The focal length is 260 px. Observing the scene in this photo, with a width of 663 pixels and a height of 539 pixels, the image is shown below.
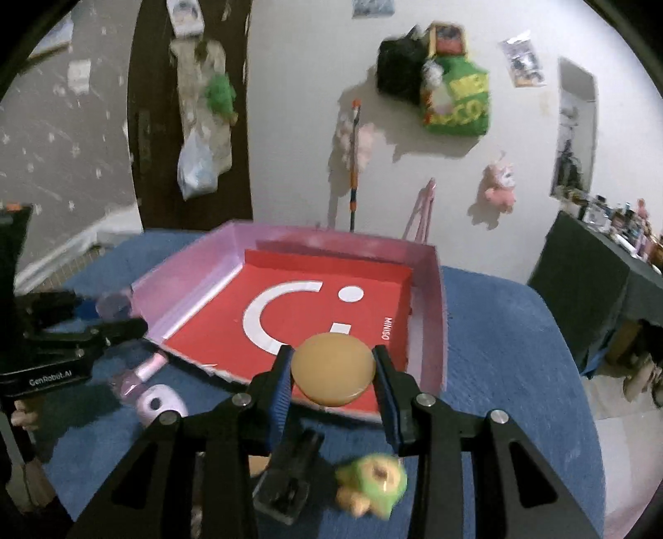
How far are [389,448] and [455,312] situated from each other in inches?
7.99

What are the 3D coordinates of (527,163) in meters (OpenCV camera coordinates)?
(0.994, -0.628, 0.890)

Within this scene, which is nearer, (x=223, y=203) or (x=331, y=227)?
(x=223, y=203)

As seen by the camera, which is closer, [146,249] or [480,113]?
[146,249]

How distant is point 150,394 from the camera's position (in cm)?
16.7

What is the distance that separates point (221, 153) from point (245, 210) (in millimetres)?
455

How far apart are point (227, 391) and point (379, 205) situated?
1.263 m

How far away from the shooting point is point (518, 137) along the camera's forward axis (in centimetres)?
83.9

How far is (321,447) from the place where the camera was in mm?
167

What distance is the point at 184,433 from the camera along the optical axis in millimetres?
60

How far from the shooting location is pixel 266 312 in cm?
30.2

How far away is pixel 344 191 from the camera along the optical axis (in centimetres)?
131.5

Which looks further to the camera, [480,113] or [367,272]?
[480,113]

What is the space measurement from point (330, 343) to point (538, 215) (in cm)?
148.6

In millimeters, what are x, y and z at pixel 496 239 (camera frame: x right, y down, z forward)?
(900, -264, 1165)

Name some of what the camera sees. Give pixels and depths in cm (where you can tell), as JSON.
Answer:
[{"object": "flat tan disc", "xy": [334, 371], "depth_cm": 10.3}, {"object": "cup", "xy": [113, 304]}, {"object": "dark table", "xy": [597, 290]}]

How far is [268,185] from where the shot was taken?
1.429m

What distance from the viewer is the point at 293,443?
0.554 feet
